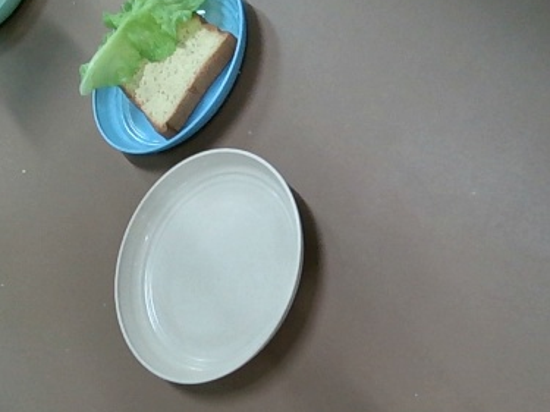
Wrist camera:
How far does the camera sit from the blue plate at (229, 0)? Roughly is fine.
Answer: 559 millimetres
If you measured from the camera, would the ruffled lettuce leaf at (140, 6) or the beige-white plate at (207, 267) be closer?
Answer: the beige-white plate
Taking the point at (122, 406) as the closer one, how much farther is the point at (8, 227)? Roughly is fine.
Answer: 190 millimetres
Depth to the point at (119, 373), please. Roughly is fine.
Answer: 519 millimetres
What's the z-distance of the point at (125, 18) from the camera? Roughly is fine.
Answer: 592 millimetres
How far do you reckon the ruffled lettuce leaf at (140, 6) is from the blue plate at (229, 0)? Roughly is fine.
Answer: 95 millimetres
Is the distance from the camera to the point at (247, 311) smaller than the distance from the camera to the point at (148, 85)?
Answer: yes
